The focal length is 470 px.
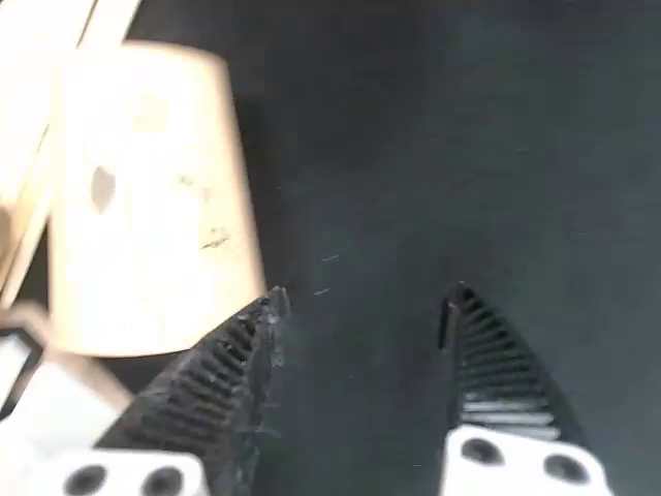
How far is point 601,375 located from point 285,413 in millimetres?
201

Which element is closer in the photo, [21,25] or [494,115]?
[21,25]

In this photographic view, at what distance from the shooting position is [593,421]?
300 millimetres

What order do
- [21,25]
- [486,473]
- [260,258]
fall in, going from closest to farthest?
[486,473], [21,25], [260,258]

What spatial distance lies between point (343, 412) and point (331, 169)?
12.5 centimetres

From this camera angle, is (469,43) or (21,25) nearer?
(21,25)

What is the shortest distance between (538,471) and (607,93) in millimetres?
238

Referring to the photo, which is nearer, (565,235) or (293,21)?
(293,21)

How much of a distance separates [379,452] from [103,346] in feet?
0.54

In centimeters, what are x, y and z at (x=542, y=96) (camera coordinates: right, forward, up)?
(10.9, 23.5, 7.2)

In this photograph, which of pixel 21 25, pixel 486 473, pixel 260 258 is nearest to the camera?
pixel 486 473

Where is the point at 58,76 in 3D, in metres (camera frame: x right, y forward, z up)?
(-0.094, 0.166, 0.058)

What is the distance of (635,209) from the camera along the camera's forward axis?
271 mm

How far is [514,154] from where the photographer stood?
0.24 metres

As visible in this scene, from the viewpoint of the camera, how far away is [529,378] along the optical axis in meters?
0.09

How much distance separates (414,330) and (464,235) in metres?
0.06

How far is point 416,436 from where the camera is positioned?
26.1 centimetres

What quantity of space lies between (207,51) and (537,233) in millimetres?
188

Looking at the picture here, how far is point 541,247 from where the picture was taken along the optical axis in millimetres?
256

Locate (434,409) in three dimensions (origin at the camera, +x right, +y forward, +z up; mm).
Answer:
(61, 260, -93)

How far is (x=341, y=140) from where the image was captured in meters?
0.21

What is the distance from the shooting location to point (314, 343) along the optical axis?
23.0 centimetres

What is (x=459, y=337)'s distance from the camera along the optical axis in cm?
10.7
